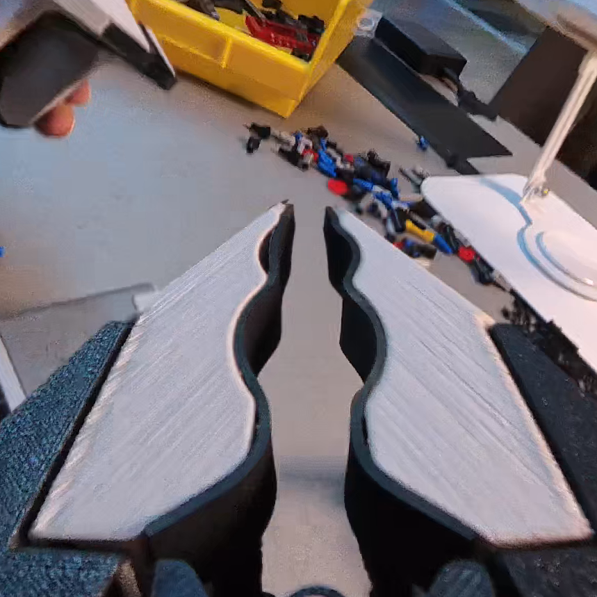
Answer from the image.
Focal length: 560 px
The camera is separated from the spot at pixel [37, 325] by twenty centimetres.
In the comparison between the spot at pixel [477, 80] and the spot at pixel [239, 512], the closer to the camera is the spot at pixel [239, 512].
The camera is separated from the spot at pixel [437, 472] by seven centimetres.
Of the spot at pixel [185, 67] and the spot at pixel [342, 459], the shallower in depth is the spot at pixel [342, 459].
